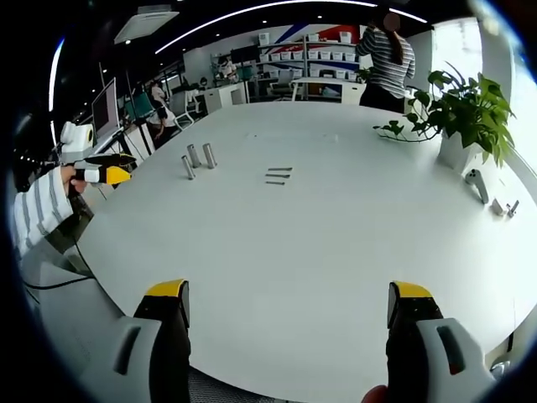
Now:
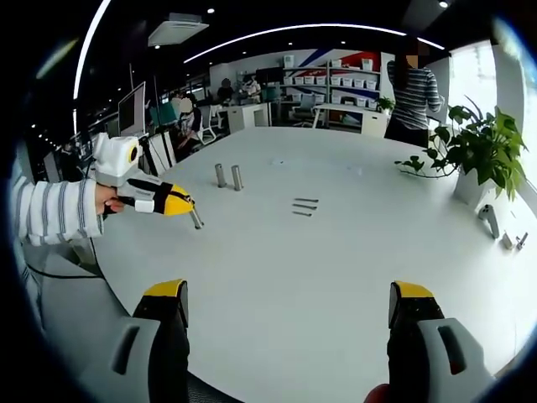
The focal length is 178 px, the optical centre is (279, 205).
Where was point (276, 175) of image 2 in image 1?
[250, 149]
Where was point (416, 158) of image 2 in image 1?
[395, 122]
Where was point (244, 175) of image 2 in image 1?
[217, 152]
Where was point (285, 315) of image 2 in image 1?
[263, 290]
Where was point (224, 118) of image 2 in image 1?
[201, 102]
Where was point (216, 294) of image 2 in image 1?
[194, 275]
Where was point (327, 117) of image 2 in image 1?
[306, 91]
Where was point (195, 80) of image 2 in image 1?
[169, 68]
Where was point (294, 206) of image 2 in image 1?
[267, 177]
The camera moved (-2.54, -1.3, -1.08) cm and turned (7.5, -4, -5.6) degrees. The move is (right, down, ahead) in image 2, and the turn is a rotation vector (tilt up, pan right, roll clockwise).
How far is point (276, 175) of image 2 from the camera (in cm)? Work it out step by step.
Match in image 1: (250, 149)
Lens distortion: small
With the camera's turn undone = (250, 149) rotated by (-7.5, 4, 5.6) degrees = (268, 172)
Shift in x = 268 - 276 = -8 px, too small to triangulate
Depth by eye ≈ 51.4 cm
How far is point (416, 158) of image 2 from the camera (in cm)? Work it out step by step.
Match in image 1: (395, 122)
Lens distortion: too large to triangulate
Depth by eye ≈ 45.8 cm
